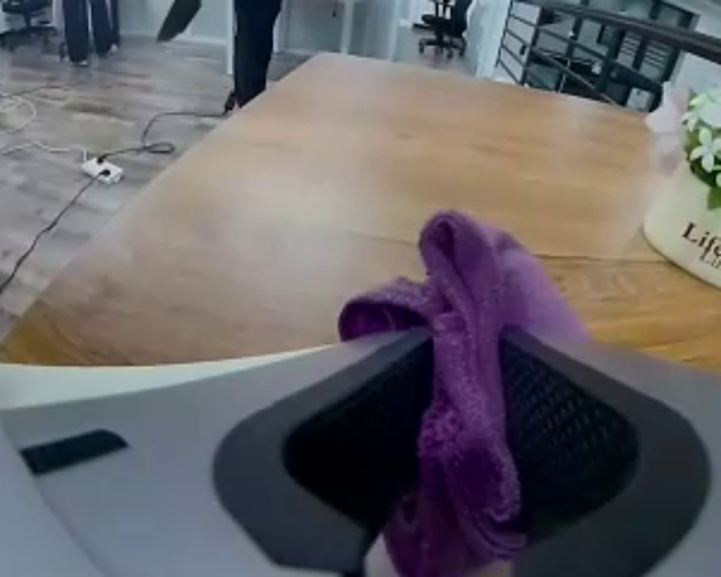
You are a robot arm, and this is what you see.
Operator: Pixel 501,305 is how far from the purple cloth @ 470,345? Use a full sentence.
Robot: The purple cloth @ 470,345 and pixel 501,305 sit about 1.5 centimetres from each other.
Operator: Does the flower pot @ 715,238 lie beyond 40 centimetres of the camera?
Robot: Nope
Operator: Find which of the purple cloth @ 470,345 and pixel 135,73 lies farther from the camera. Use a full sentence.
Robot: Of the two, the purple cloth @ 470,345 and pixel 135,73, the farther is pixel 135,73.
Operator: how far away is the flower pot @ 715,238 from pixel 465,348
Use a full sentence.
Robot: Measured in 3D, the distance from pixel 465,348 to the flower pot @ 715,238 is 26.8 centimetres.
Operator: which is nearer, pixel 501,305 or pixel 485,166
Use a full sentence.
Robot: For pixel 501,305 versus pixel 485,166, closer to the camera is pixel 501,305.
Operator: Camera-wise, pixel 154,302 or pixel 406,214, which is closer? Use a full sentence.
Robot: Of pixel 154,302 and pixel 406,214, nearest the camera position is pixel 154,302.
